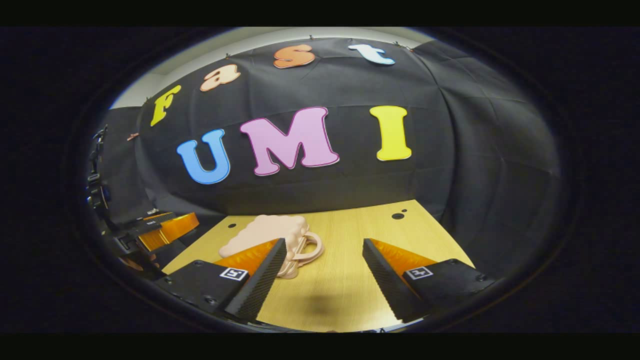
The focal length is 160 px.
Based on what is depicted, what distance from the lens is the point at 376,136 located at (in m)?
0.58

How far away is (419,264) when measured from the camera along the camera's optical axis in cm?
8.3

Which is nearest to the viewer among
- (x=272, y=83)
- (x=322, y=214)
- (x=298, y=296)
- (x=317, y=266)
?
(x=298, y=296)

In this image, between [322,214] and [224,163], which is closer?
[224,163]

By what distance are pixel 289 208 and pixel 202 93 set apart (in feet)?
2.72

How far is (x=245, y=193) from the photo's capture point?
697mm

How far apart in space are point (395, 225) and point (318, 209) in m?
0.37

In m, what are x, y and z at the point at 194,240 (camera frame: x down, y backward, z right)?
(0.358, -0.629, -0.703)

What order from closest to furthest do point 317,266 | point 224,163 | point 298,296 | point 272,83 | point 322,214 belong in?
point 298,296 < point 317,266 < point 272,83 < point 224,163 < point 322,214

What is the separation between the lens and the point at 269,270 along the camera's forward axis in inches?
3.72

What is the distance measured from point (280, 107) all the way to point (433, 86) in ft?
2.41

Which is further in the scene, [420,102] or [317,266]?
[420,102]

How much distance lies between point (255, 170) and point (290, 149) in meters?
0.19

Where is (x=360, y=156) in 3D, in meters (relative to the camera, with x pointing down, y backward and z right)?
(-0.125, -0.618, 0.161)

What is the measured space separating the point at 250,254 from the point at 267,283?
0.03 metres

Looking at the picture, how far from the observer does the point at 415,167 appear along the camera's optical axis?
2.065 feet

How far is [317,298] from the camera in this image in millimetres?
317

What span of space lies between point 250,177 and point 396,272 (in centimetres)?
68.8

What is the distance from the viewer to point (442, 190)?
671mm

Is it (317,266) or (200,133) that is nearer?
(317,266)

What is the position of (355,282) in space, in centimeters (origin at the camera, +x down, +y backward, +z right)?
(30.8, -35.7, 9.7)

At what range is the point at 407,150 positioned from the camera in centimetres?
59.7

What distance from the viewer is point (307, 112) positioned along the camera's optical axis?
553mm
